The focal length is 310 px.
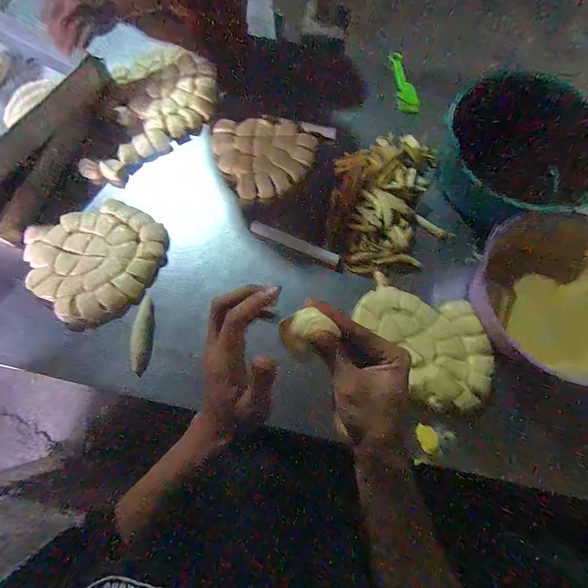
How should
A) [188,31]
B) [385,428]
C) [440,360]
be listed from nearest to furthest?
[385,428]
[440,360]
[188,31]

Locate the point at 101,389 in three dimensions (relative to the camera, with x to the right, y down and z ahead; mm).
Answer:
(-342, 170, 552)

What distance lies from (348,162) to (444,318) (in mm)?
376

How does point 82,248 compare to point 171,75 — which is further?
point 171,75

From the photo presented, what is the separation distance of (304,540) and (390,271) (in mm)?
464

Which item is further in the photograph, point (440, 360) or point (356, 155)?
point (356, 155)

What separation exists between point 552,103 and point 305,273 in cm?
54.1

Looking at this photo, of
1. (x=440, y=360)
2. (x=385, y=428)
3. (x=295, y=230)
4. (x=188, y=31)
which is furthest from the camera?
(x=188, y=31)

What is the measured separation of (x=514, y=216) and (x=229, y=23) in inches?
30.12

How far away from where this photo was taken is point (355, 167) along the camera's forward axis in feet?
2.17

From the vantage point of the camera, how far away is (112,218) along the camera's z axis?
0.61 meters

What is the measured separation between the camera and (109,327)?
57.1cm

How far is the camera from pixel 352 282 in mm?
603

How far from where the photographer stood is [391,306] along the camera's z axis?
1.871 feet

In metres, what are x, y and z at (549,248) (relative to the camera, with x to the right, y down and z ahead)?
(0.468, -0.083, 0.569)

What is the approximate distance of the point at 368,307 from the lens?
0.57 metres

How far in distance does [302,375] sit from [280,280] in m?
0.36

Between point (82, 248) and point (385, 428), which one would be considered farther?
point (82, 248)

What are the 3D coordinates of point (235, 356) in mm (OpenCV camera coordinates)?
(-51, 54, 269)

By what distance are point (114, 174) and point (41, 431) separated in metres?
0.50

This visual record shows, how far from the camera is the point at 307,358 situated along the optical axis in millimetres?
273

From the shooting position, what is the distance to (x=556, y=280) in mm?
570

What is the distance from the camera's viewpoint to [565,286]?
563 mm
